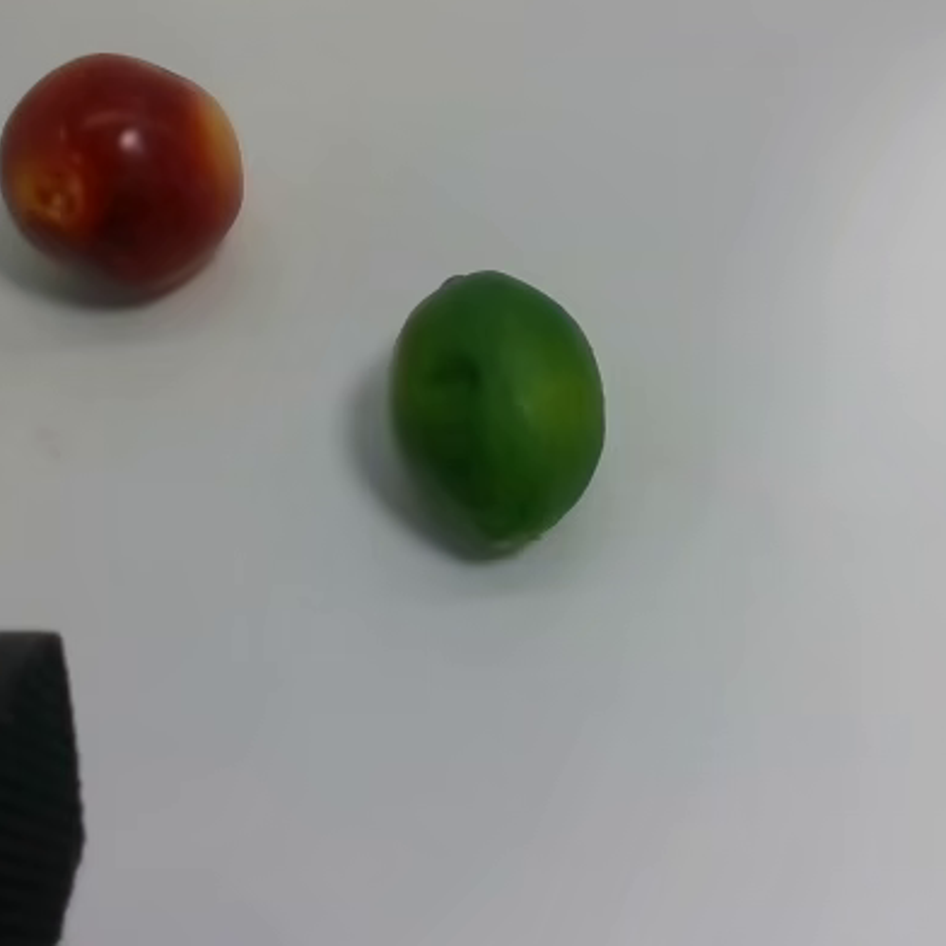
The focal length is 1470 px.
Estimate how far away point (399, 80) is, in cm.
61.1
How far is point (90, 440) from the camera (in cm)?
48.9
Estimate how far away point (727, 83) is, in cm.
61.2
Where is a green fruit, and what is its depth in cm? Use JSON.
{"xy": [498, 409], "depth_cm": 42.2}
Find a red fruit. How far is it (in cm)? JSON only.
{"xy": [121, 174], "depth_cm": 47.9}
